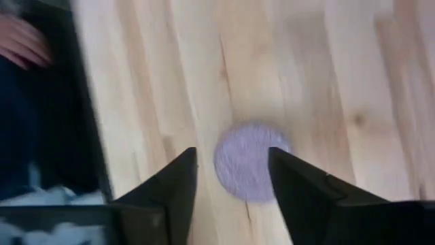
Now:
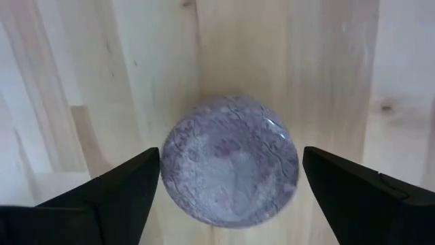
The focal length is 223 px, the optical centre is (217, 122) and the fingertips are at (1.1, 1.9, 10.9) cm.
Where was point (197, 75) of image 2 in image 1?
[231, 112]
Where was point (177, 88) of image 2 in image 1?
[220, 121]
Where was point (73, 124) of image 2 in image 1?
[163, 149]
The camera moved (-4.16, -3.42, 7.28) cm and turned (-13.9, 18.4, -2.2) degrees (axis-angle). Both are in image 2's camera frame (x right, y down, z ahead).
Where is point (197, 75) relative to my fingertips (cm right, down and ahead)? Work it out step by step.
Same point in image 1: (231, 112)
Lens distortion: small
Without the rotation = (231, 112) rotated by (13.9, -18.4, 2.2) degrees = (158, 53)
Parallax in x = 158 − 197 = -39 px
Pixels from centre = 158 − 217 = -59 px
Depth = (focal length × move right − pixels from centre × move ahead) ÷ parallax = (223 × (-4.16) − (-59) × 7.28) ÷ (-39) = (-927.68 − (-429.52)) ÷ (-39) = -498.16 ÷ (-39) = 12.8 cm
Right of the camera = (x − centre x) × depth ÷ focal length = (197 − 217) × 12.8 ÷ 223 = -1.1 cm
Down from the camera = (y − centre y) × depth ÷ focal length = (75 − 122) × 12.8 ÷ 223 = -2.7 cm
From the fingertips = (right, down, depth) − fingertips = (-1.1, -2.7, 12.8) − (1.1, 1.9, 10.9) = (-2.2, -4.6, 1.9) cm
Between the fingers? no
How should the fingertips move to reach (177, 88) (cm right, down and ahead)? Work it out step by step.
Same point in image 1: (220, 121)
Lens distortion: small
Without the rotation = (220, 121) rotated by (13.9, -18.4, 2.2) degrees = (146, 62)
Parallax in x = 146 − 177 = -31 px
Pixels from centre = 146 − 217 = -71 px
Depth = (focal length × move right − pixels from centre × move ahead) ÷ parallax = (223 × (-4.16) − (-71) × 7.28) ÷ (-31) = (-927.68 − (-516.88)) ÷ (-31) = -410.8 ÷ (-31) = 13.3 cm
Right of the camera = (x − centre x) × depth ÷ focal length = (177 − 217) × 13.3 ÷ 223 = -2.4 cm
Down from the camera = (y − centre y) × depth ÷ focal length = (88 − 122) × 13.3 ÷ 223 = -2.0 cm
From the fingertips = (right, down, depth) − fingertips = (-2.4, -2.0, 13.3) − (1.1, 1.9, 10.9) = (-3.5, -3.9, 2.4) cm
Between the fingers? no
